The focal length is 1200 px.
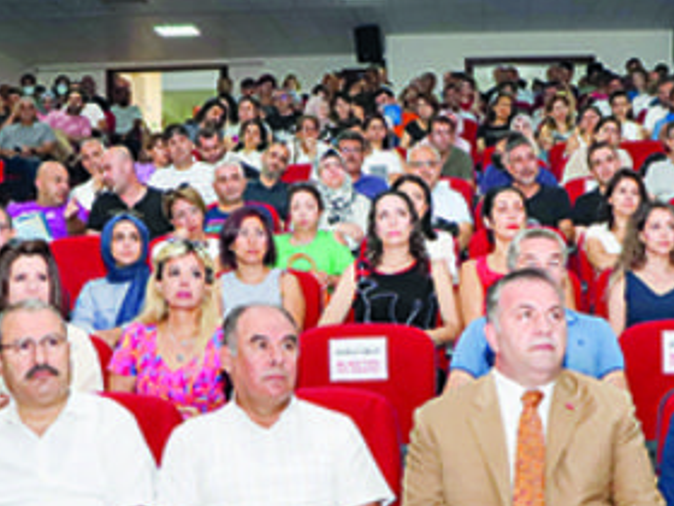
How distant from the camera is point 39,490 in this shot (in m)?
2.62

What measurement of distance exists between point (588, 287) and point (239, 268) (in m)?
1.55

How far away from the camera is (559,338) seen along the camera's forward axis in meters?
2.54

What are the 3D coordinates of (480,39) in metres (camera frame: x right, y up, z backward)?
(1.85, 2.70, -15.64)

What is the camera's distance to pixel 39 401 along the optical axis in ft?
8.91

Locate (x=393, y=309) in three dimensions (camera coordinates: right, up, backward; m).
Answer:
(0.20, -0.20, -4.31)

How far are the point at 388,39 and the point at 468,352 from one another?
1253 centimetres

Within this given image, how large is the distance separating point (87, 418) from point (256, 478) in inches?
16.5

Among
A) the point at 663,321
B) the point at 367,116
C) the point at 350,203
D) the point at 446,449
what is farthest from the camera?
the point at 367,116

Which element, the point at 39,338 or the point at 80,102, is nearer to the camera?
the point at 39,338

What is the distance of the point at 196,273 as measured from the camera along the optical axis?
3.64 meters

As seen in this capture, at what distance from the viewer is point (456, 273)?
481 centimetres

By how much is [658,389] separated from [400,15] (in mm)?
11278

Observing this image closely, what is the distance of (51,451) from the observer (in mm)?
2656

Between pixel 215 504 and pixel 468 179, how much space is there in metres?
5.23

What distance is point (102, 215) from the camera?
6.25 meters

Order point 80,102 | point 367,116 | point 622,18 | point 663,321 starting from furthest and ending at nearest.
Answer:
1. point 622,18
2. point 80,102
3. point 367,116
4. point 663,321

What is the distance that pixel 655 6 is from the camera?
13.5 m

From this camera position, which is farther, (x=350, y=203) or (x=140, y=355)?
(x=350, y=203)

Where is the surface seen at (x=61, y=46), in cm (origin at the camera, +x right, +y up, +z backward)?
(-351, 261, -1634)

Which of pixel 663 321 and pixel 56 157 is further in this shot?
pixel 56 157

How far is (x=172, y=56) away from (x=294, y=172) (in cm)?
986

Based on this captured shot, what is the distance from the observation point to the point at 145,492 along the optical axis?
2.62 metres
